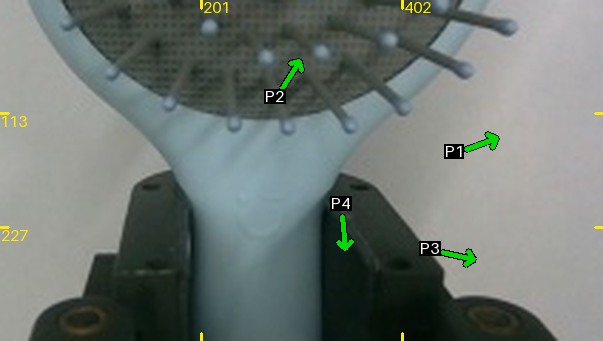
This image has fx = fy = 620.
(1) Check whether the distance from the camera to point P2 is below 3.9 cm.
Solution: no
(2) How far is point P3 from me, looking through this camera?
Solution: around 18.1 cm
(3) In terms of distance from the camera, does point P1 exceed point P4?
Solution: yes
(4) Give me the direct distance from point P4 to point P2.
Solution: around 2.6 cm
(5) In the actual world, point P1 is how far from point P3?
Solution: around 3.6 cm
